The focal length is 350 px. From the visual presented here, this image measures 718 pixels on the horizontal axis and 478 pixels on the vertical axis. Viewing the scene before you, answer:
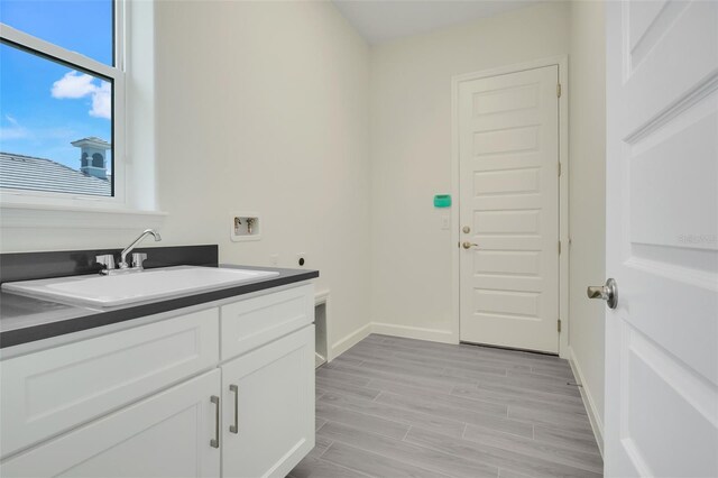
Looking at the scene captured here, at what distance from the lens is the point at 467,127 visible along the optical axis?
9.90ft

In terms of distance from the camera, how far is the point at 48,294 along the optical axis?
2.85 ft

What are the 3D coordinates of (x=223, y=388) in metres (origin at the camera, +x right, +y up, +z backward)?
(-0.40, -0.44, -1.04)

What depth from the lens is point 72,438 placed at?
27.5 inches

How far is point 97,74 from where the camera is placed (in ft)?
4.65

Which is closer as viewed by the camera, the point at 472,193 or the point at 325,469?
the point at 325,469

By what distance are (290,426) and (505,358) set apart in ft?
6.54

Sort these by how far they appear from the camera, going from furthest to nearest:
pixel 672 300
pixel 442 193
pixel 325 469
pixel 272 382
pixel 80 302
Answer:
pixel 442 193, pixel 325 469, pixel 272 382, pixel 80 302, pixel 672 300

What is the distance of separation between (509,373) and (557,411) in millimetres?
521

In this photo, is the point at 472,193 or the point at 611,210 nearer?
the point at 611,210

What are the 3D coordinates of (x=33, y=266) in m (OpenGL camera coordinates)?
(-1.00, -0.08, -1.08)

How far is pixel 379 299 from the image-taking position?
3408 mm

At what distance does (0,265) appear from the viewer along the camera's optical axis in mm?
1021

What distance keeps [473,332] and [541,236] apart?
98 centimetres

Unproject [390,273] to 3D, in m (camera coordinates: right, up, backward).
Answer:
(0.31, -0.33, -3.37)

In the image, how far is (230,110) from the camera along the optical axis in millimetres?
1836

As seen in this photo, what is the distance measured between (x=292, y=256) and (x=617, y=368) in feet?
5.95

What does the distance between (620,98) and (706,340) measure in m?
0.57

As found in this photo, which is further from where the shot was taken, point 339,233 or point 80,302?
point 339,233

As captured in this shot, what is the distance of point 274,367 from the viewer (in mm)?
1239

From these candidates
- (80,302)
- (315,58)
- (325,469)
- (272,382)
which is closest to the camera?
(80,302)

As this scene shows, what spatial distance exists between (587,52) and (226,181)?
6.90 ft

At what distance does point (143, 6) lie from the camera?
58.4 inches
